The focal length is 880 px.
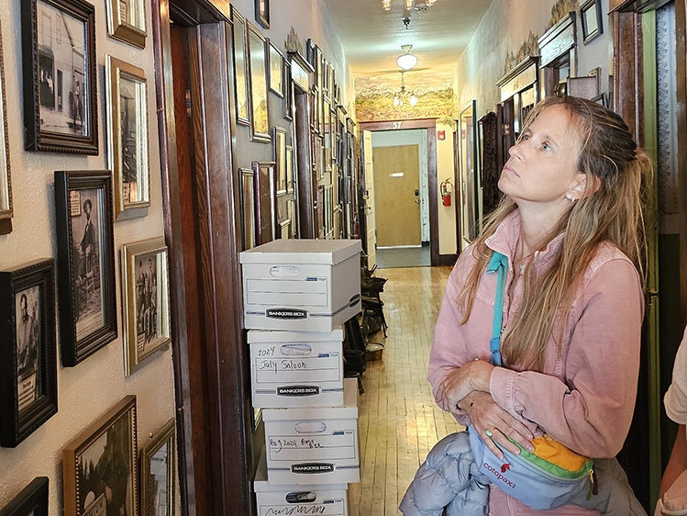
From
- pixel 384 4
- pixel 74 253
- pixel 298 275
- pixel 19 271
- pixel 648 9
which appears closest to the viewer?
pixel 19 271

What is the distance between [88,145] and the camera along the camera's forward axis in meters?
1.65

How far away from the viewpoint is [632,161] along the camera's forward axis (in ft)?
6.34

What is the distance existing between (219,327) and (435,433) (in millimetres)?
2704

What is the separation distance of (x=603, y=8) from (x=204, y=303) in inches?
91.4

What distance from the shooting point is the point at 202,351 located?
3.04 meters

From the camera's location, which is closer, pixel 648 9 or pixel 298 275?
pixel 298 275

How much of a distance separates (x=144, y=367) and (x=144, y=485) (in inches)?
10.8

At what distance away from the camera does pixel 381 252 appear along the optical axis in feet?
57.4

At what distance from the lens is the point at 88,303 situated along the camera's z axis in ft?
5.41

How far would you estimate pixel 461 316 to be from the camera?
6.52ft

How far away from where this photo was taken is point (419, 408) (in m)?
5.99

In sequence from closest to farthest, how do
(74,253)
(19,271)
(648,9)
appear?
(19,271), (74,253), (648,9)

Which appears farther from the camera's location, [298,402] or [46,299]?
[298,402]

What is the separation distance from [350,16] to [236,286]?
255 inches

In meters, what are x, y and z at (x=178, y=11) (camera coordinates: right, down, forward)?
(-0.52, -0.77, 2.73)

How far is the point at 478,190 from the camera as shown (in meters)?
10.4

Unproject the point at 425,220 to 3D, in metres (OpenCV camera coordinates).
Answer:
(1.57, -0.72, 17.44)

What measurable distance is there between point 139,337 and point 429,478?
72cm

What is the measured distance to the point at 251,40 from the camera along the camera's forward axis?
11.9ft

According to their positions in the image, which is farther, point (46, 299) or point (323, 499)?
point (323, 499)

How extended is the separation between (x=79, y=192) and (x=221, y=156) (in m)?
1.41

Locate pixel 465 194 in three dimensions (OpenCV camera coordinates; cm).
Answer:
(179, -95, 1331)
